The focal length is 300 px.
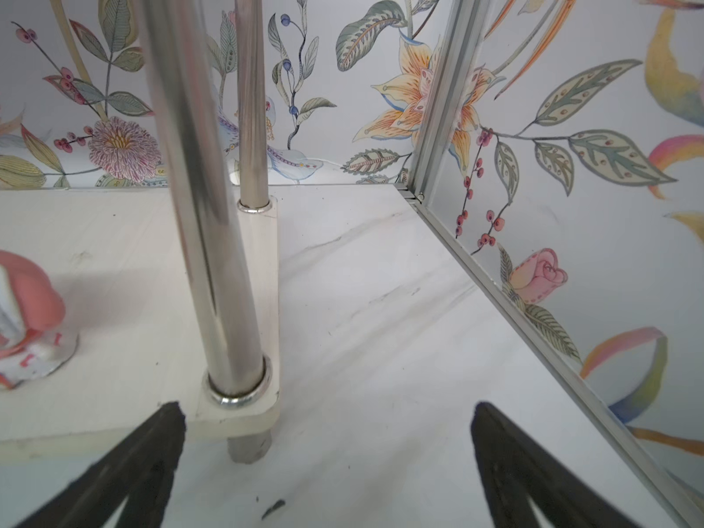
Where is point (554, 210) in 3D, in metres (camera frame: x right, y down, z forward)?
(0.211, -0.054, 0.330)

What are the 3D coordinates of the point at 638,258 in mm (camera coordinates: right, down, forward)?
(236, -5, 268)

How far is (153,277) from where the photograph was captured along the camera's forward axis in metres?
0.17

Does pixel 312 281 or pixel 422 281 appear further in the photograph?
pixel 422 281

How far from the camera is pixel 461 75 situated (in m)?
0.43

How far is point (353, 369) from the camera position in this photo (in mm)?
227

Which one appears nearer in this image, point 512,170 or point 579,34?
point 579,34

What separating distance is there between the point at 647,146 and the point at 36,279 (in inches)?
15.76

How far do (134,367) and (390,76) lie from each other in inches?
18.26

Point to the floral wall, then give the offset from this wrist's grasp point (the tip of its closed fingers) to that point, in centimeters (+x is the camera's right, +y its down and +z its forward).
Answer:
[623,229], offset (24.2, -7.4, 17.9)

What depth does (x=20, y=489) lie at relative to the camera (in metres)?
0.14

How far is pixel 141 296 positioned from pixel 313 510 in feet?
0.48

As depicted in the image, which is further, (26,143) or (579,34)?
(26,143)

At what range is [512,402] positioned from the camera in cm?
23.1

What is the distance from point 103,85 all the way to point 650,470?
667 mm

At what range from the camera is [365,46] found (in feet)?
1.34

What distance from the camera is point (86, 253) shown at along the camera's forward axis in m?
0.18

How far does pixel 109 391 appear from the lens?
0.408 ft
